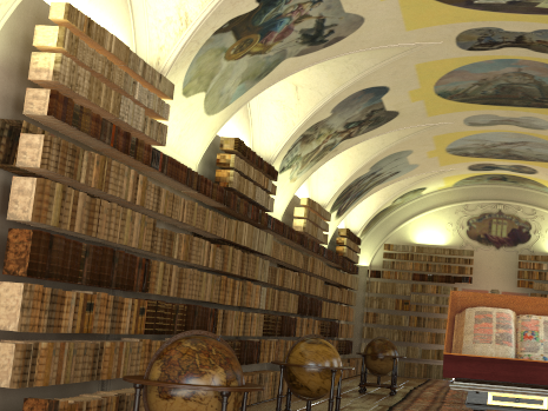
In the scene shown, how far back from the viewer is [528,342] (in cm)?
862

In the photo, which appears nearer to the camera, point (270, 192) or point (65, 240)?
point (65, 240)

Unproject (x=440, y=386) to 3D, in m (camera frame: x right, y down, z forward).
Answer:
(5.16, 5.63, 32.39)

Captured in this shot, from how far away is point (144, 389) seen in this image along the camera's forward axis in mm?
9485

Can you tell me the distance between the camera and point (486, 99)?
1008 inches

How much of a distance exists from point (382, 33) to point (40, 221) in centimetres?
980

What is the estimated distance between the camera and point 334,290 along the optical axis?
32.3 m

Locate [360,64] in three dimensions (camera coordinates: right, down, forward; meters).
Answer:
(1.76, -2.91, 21.31)

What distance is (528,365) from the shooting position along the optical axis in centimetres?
847

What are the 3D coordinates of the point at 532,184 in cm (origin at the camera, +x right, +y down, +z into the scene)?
(959, -77, 3821)

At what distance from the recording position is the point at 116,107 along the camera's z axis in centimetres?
1306

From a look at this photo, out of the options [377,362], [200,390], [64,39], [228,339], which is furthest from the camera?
[377,362]

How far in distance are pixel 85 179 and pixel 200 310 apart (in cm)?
559

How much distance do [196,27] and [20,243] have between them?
5135mm

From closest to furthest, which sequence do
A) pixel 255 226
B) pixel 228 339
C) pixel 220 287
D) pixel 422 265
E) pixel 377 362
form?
pixel 220 287, pixel 228 339, pixel 255 226, pixel 377 362, pixel 422 265

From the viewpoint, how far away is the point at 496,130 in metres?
29.3

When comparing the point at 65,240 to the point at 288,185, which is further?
the point at 288,185

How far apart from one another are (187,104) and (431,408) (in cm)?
958

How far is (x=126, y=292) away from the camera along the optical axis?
15.7 m

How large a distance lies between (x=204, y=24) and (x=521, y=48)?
27.3 ft

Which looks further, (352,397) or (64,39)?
(352,397)

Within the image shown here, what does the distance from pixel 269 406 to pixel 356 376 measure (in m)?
16.2

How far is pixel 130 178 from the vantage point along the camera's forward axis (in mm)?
13825
